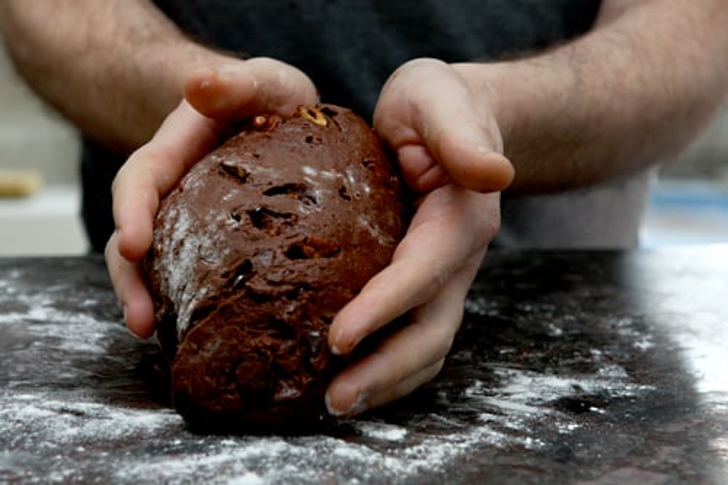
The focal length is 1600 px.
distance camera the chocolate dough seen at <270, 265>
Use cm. around 85.0cm
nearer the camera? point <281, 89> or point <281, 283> point <281, 283>
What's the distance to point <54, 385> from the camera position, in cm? around 91.0cm
